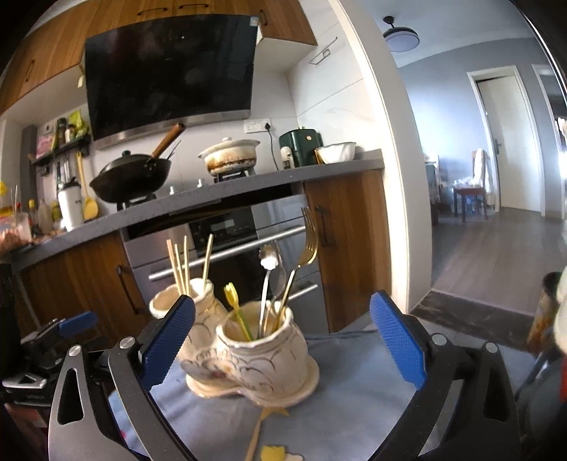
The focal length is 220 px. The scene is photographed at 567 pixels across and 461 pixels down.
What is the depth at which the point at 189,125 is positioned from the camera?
100.5 cm

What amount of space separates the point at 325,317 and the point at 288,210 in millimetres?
464

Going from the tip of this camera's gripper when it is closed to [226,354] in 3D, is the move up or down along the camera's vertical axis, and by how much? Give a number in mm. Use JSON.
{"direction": "down", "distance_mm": 85}

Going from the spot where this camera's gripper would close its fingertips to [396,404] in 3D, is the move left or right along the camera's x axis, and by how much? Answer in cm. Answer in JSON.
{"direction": "right", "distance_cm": 12.3}

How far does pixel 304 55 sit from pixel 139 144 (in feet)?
3.591

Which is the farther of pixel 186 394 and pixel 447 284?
pixel 447 284

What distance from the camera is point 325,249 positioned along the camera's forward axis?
79.4 centimetres

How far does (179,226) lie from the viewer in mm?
555

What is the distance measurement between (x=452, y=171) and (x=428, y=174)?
73.4 centimetres

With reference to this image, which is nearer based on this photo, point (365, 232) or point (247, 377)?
point (247, 377)

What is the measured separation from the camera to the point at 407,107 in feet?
2.773

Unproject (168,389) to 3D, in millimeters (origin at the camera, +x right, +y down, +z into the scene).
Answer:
(-173, 232, 233)

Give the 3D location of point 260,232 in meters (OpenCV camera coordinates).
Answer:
(-0.072, -0.006, 0.669)

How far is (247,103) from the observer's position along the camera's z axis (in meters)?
1.058

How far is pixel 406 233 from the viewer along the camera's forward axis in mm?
884

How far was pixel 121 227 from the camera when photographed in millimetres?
452

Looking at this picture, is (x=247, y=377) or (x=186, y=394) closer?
(x=247, y=377)

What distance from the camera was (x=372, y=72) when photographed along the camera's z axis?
0.715m

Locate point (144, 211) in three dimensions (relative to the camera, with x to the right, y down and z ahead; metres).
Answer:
(-0.358, -0.060, 0.477)

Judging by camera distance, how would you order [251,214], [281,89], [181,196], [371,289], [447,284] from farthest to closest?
[281,89]
[447,284]
[371,289]
[251,214]
[181,196]

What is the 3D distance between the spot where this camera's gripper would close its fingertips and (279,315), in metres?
0.105

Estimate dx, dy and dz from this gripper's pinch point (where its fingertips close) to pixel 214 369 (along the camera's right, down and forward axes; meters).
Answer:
(-0.077, 0.113, 0.071)

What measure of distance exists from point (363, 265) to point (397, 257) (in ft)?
0.710

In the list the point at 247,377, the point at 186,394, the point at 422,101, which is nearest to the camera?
the point at 247,377

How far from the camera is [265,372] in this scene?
17.8 centimetres

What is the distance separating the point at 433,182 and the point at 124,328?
10.421 feet

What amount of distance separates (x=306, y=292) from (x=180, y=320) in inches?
28.09
